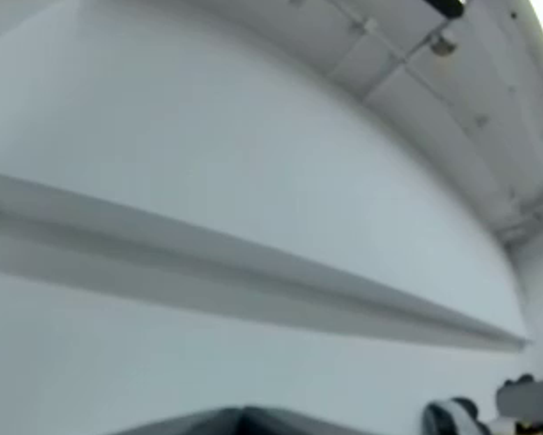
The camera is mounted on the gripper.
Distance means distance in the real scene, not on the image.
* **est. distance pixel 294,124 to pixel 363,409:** 44.3 inches.
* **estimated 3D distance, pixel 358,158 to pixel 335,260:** 29.4 inches.
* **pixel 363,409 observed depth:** 29.3 inches.
